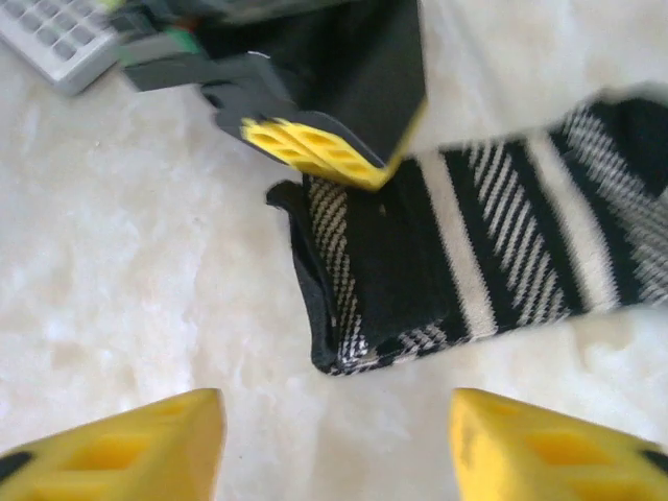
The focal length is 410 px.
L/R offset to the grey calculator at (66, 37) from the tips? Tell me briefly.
Close to 0.134 metres to the left.
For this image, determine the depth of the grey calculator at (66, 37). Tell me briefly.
Estimated at 0.204 metres.
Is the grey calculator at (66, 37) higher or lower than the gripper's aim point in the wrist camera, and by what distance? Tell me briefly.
Roughly 0.082 metres up.
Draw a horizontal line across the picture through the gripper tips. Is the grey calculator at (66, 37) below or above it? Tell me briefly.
In the picture, the grey calculator at (66, 37) is above the gripper tips.
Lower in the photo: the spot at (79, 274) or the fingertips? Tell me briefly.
In the photo, the fingertips appear lower than the spot at (79, 274).
